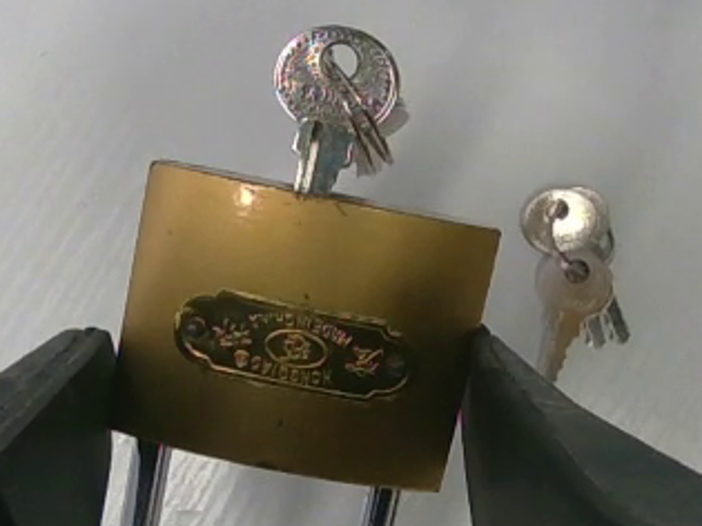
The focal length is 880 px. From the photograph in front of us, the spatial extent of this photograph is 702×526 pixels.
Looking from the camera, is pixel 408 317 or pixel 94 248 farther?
pixel 94 248

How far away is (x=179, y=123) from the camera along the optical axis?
0.809 ft

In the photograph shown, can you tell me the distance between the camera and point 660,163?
239mm

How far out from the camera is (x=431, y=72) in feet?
0.80

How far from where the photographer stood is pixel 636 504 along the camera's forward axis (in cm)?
7.8

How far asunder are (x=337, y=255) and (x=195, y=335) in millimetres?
26

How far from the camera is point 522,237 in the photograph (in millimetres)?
239

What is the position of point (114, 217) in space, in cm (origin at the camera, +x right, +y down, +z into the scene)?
(-6.7, -1.3, 24.5)

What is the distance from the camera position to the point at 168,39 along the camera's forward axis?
0.25m

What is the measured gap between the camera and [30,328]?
0.24 meters

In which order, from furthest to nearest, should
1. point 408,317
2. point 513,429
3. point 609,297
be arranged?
point 609,297 → point 408,317 → point 513,429

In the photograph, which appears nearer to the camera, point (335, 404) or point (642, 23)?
point (335, 404)

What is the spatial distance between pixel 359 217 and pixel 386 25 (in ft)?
0.42

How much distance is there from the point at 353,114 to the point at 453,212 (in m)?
0.10

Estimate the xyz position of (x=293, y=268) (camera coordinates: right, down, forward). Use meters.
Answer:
(-0.009, 0.001, 0.135)

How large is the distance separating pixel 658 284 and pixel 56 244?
16.7 cm

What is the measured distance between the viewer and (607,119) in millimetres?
241

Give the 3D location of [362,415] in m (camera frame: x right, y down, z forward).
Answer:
(0.002, 0.024, 0.137)

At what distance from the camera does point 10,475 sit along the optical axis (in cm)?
9.7

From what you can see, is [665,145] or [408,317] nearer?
[408,317]

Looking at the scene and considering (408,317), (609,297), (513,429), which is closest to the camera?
(513,429)

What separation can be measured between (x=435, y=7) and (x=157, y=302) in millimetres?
145

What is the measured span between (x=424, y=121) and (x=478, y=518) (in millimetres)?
133
